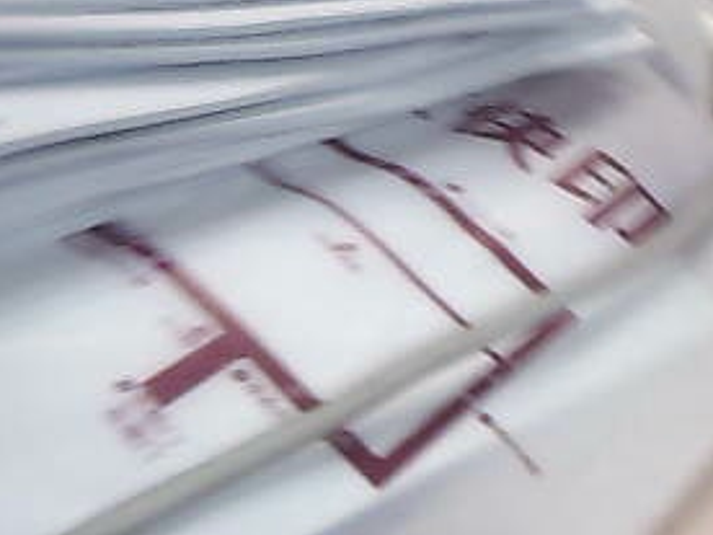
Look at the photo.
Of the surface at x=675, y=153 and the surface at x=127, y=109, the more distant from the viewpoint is the surface at x=675, y=153.
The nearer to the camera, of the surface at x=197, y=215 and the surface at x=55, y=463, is the surface at x=55, y=463.
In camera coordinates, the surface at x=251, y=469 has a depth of 250 millimetres.
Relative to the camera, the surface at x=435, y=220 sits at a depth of 333 millimetres.
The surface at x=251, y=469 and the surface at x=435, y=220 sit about 110 millimetres from each other.
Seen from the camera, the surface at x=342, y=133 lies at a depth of 335 millimetres.
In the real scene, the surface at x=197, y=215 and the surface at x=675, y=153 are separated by 182 millimetres, point to point.
